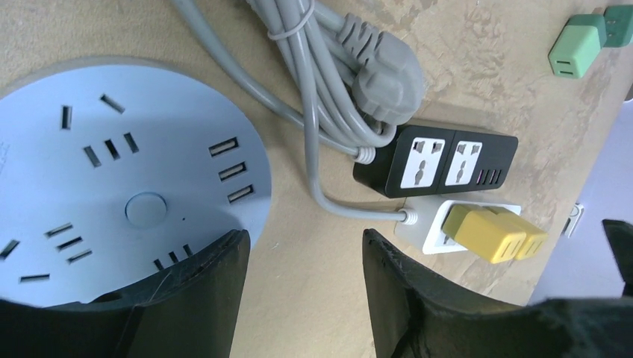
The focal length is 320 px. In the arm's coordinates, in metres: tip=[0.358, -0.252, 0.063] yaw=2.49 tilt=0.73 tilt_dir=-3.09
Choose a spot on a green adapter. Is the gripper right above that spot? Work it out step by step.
Green adapter: pixel (583, 37)
Where the gripper would land: (259, 198)
Error right in the image ≈ 0.323 m
Error up in the image ≈ 0.096 m
Image right, in the arm's axes = (cos(yaw), sin(yaw)) = (cos(2.49), sin(2.49)) = (-0.795, 0.606)
Image up, in the arm's axes = (-sin(yaw), cos(yaw)) = (-0.606, -0.795)
Move = error right × image right + error up × image up = 0.323 × (-0.795, 0.606) + 0.096 × (-0.606, -0.795) = (-0.315, 0.119) m
Target = tip + move = (0.358, -0.252) + (-0.315, 0.119) = (0.043, -0.133) m
Length of the move = √((-0.315)² + 0.119²) = 0.337 m
Lined up (within 0.02 m)? 0.337 ≥ 0.02, so no
